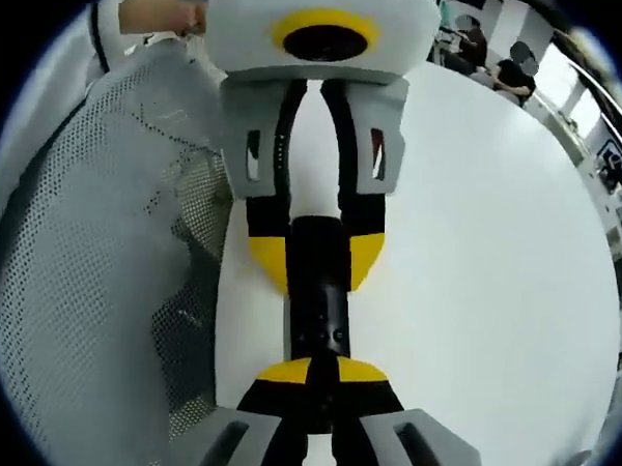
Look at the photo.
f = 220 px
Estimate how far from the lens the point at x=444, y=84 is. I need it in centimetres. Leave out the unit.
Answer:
36.1
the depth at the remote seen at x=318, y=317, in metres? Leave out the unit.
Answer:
0.129
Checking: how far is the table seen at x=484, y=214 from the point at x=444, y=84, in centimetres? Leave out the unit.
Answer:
40.4
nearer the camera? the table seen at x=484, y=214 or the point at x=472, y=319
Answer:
point at x=472, y=319
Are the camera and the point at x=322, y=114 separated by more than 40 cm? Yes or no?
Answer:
No
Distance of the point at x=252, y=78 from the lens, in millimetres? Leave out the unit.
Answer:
78
